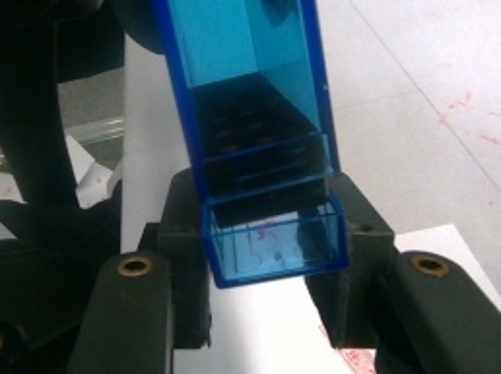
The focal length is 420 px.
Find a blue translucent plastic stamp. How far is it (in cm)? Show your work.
Pixel: (232, 113)
Endpoints: (181, 116), (327, 93)
Size in pixels = √((327 - 181)² + (116 - 93)²) = 148 px
Actual size ≈ 2.7 cm
Distance from the camera = focal length · actual size / size in pixels = 420 · 2.7 / 148 = 7.7 cm
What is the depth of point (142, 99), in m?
0.312
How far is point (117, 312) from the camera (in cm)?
6.1
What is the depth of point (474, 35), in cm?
30.1
